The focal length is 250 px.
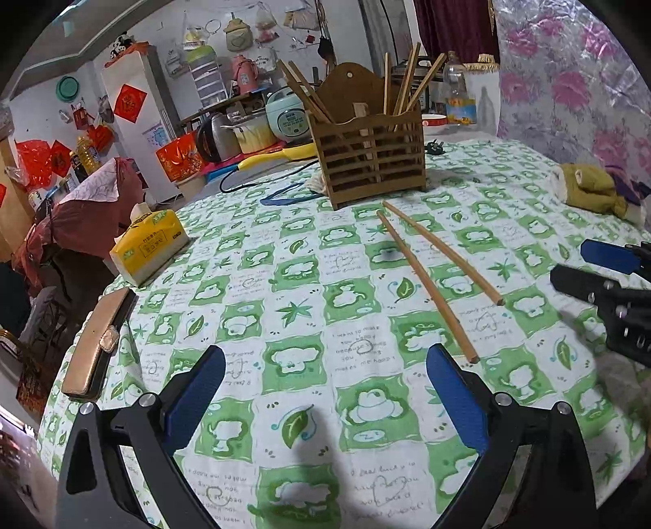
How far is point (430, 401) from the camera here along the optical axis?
0.121 meters

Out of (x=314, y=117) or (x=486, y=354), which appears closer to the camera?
(x=486, y=354)

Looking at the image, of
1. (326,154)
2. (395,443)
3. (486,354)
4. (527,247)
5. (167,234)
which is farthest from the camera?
(167,234)

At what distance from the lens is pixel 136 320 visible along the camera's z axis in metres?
0.234

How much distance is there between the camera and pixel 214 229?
1.201ft

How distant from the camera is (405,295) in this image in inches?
7.45

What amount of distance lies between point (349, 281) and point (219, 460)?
0.171 m

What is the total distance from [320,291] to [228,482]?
16.3 cm

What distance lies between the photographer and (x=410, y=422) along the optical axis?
11.5cm

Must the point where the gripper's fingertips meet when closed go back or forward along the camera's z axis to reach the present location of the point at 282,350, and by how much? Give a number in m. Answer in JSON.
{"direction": "forward", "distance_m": 0.042}

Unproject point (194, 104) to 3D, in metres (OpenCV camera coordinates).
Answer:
(-1.300, -1.693, 1.770)

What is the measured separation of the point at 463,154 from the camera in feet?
1.380

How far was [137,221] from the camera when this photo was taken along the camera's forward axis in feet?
0.974

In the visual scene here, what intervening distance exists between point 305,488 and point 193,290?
0.766 feet

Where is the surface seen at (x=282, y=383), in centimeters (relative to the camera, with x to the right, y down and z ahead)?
(-2.9, 6.9, 15.2)

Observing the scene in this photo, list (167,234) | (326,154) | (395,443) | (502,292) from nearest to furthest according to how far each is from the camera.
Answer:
(395,443) → (502,292) → (326,154) → (167,234)

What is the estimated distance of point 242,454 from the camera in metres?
0.114

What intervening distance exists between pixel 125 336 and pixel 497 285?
36.8cm

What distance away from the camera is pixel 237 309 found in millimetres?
216

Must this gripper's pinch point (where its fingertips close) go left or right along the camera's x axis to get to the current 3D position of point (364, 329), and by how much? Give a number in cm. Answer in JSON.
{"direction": "right", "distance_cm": 2.7}

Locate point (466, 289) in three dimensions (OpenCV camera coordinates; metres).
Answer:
(0.112, 0.010, 0.178)

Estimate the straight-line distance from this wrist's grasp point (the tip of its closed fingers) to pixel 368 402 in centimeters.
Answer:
4.5

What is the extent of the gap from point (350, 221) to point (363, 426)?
23.1cm

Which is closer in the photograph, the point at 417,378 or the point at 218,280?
the point at 417,378

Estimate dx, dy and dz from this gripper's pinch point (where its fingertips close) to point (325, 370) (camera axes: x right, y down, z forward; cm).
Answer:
(-0.1, 2.5, 2.4)

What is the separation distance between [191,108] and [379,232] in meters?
2.631

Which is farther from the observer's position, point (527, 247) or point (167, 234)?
point (167, 234)
